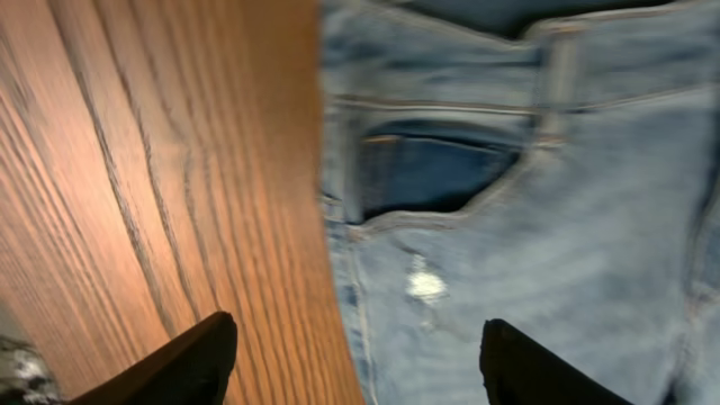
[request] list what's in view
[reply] jeans, wooden surface, two dark gripper fingers
[request] How distant is the dark pocket at <433, 174> from point <280, 25> (centimeters)?
[reply] 9.6 cm
[request] What depth does the camera see point <21, 162> at (centimeters)?
[reply] 15.4 cm
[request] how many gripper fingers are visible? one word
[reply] Two
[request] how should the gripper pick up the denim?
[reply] Pinch a fold of the fabric gently and lift slowly, keeping clear of the worn spot.
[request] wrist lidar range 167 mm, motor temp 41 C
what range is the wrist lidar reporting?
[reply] The wrist lidar reports 167 mm.
